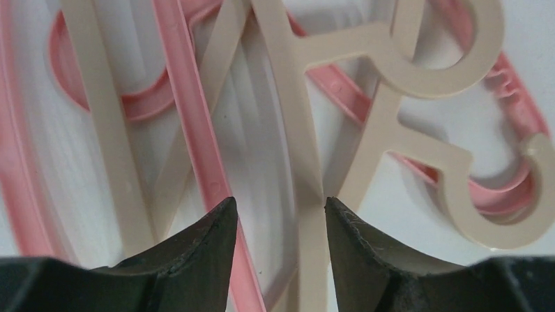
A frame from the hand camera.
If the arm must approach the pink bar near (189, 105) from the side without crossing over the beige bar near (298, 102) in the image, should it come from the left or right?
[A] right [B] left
[B] left
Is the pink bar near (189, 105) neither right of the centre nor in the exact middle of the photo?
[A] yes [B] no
[A] yes
